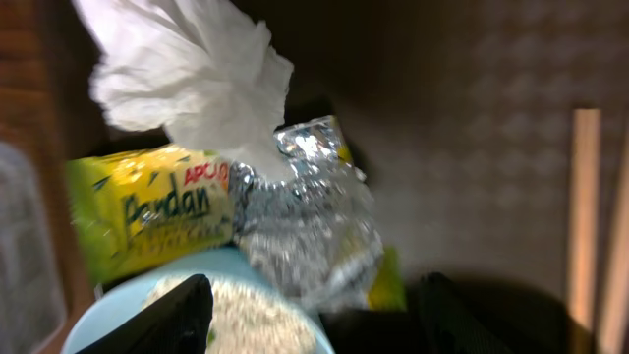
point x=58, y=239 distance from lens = 16.2cm
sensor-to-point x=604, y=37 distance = 14.1cm
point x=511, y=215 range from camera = 16.2cm
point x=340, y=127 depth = 15.2cm
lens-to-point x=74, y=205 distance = 14.7cm
